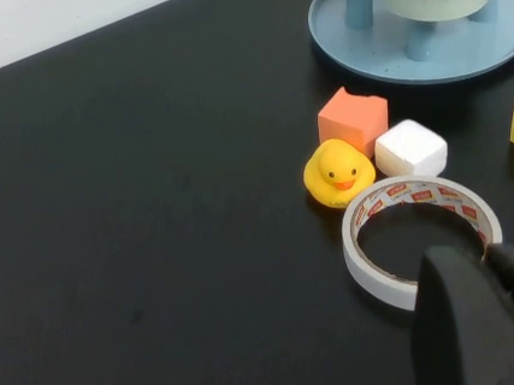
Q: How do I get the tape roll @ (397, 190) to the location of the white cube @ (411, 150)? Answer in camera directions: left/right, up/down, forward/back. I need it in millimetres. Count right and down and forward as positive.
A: (10, -27, 2)
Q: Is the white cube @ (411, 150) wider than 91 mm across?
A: No.
